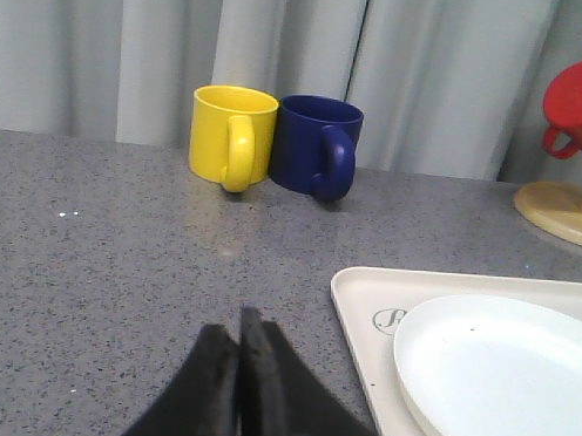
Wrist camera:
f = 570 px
Operator: If this photo were cut into a left photo and a right photo, which one, left or right, would the red mug seen at (579,95) mostly fit into?
Robot: right
Operator: Should a centred tool travel towards or away from the right side of the frame to grab the round white plate seen at (506,379)?
Robot: towards
Operator: From the camera's view, would pushing the red mug seen at (579,95) on its right side make it slide toward the yellow mug seen at (234,116)?
Robot: yes
